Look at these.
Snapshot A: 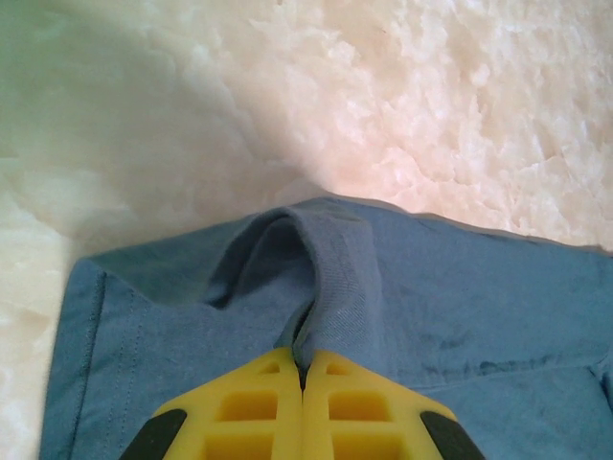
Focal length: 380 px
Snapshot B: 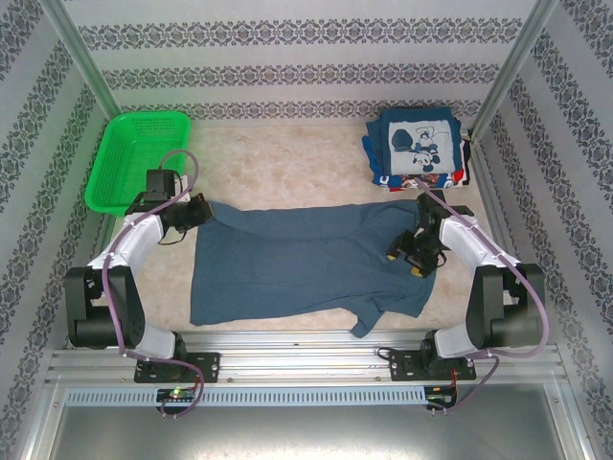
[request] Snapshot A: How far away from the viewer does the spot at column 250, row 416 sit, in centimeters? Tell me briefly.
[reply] Somewhere near 7.3 centimeters.
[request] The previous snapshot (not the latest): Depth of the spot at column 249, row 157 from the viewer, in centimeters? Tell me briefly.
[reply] Close to 20.3 centimeters.
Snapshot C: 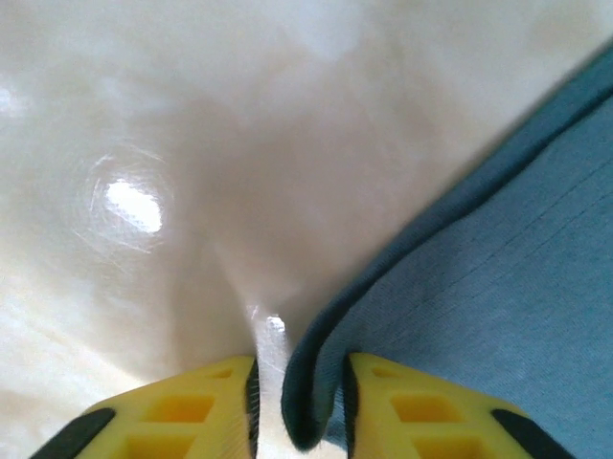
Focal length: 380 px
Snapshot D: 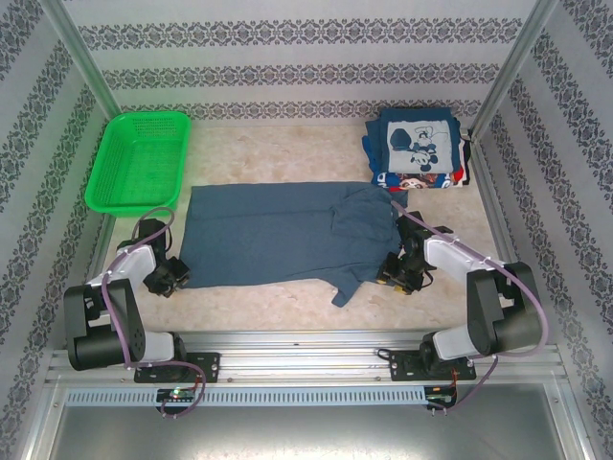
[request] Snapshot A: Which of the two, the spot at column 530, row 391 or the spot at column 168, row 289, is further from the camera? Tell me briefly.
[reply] the spot at column 530, row 391
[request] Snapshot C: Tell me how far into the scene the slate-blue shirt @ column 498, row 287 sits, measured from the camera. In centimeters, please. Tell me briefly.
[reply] I'd say 8.1 centimeters.
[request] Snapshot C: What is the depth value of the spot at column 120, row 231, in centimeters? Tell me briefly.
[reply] Approximately 7.5 centimeters.
